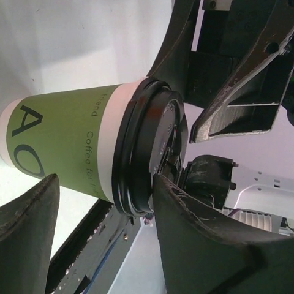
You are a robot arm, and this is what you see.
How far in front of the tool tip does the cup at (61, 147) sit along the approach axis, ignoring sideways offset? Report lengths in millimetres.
20 mm

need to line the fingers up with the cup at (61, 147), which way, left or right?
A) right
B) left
B

